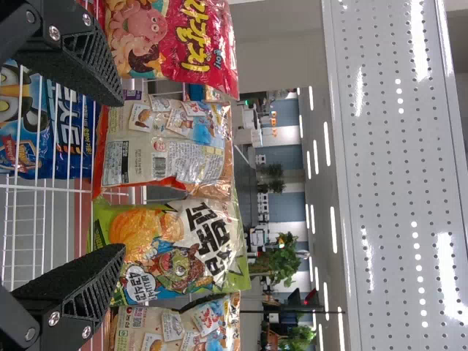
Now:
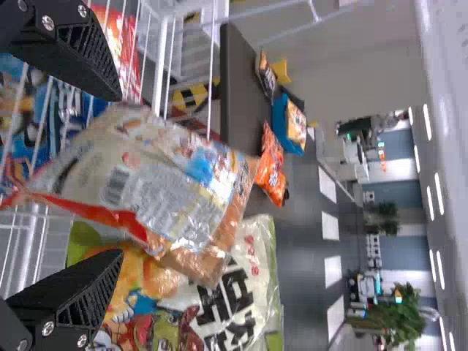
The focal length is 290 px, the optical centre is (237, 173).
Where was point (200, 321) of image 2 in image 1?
[201, 252]
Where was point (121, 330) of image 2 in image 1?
[150, 263]
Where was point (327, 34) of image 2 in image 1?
[241, 15]
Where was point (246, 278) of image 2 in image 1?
[225, 224]
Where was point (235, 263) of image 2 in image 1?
[217, 216]
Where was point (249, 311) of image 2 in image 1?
[228, 244]
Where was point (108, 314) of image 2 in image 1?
[139, 254]
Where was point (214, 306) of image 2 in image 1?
[208, 242]
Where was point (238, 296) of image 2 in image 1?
[221, 235]
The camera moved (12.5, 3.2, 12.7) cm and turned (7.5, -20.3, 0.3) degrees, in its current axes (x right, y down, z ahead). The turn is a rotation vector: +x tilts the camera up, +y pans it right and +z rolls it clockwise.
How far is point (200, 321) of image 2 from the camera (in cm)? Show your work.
In image 1: (201, 252)
Lens distortion: small
Corrected for the turn = (201, 252) rotated by (-7.5, 20.3, -0.3) degrees = (307, 297)
Disparity in x = 307 − 200 = 107 px
Pixels from centre = 307 − 237 = 70 px
Depth = (focal length × move right − pixels from centre × move ahead) / disparity = (290 × 12.5 − 70 × 12.7) / 107 = (3625 − 889) / 107 = 2736 / 107 = 25.6 cm
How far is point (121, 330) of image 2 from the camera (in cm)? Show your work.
In image 1: (150, 263)
Lens distortion: small
Corrected for the turn = (150, 263) rotated by (-7.5, 20.3, -0.3) degrees = (254, 302)
Disparity in x = 254 − 121 = 133 px
Pixels from centre = 254 − 237 = 17 px
Depth = (focal length × move right − pixels from centre × move ahead) / disparity = (290 × 12.5 − 17 × 12.7) / 133 = (3625 − 215.9) / 133 = 3409.1 / 133 = 25.6 cm
